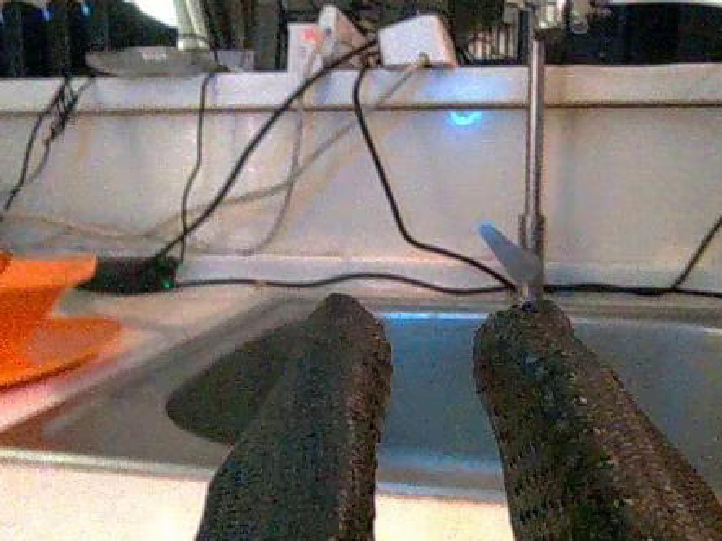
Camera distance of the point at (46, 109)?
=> 780 mm.
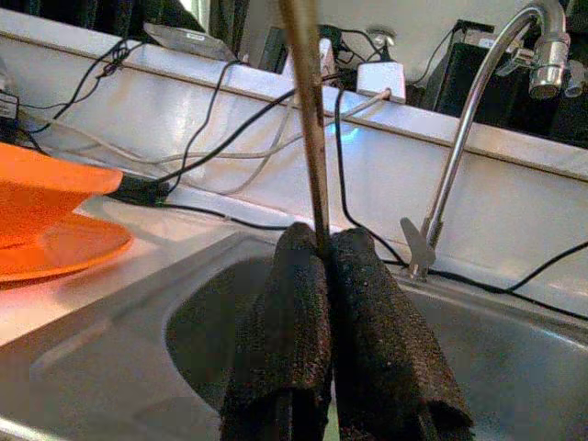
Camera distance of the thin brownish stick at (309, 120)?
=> 67 mm.
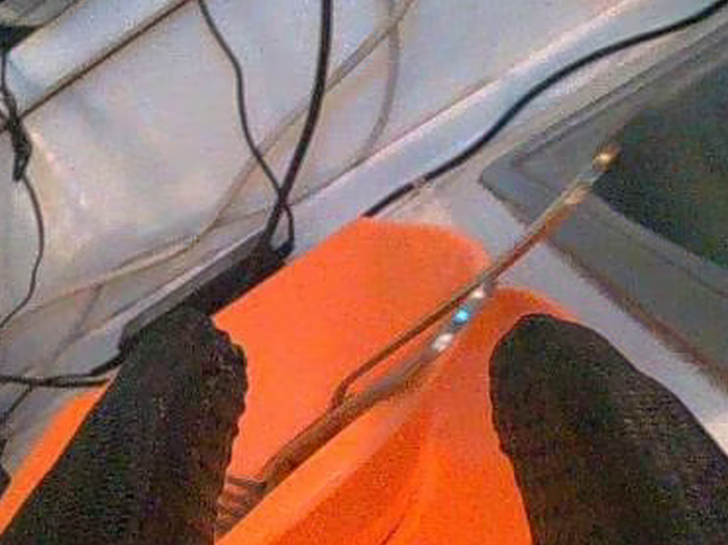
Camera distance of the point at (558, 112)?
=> 550 mm.
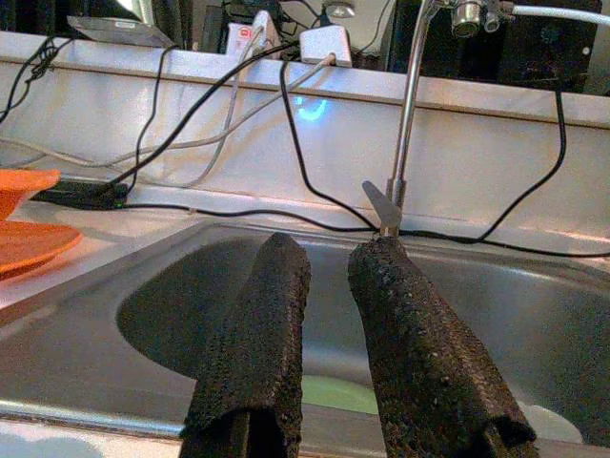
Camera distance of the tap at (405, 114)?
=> 506 mm.
